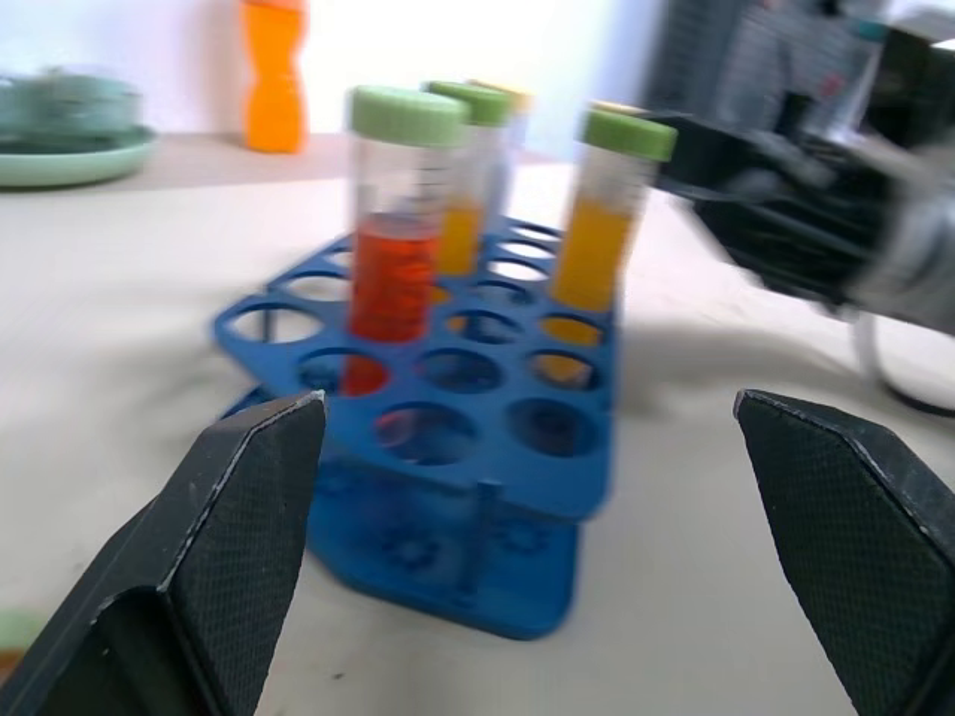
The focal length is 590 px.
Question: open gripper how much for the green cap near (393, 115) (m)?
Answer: 0.015 m.

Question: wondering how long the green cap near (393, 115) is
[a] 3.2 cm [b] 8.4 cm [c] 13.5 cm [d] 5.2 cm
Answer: a

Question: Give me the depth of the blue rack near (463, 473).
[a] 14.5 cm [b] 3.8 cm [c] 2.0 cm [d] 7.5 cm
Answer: a

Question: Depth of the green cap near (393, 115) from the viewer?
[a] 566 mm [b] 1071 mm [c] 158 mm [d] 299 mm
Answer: c

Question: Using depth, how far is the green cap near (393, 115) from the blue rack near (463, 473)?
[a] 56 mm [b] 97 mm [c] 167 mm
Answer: b

